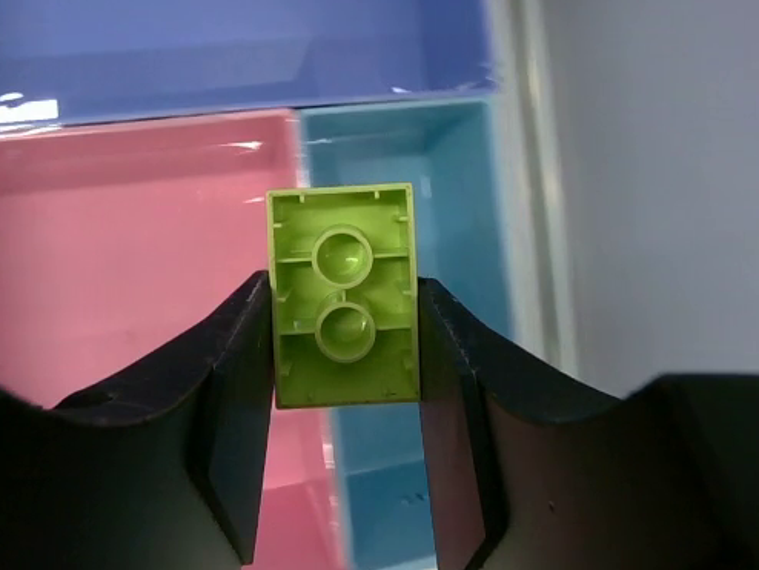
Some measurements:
Horizontal move in the image needed to bring the pink tray at pixel (34, 258) to the green brick at pixel (341, 243): right.
the depth move for the pink tray at pixel (34, 258) to reach the green brick at pixel (341, 243), relative to the camera, is closer
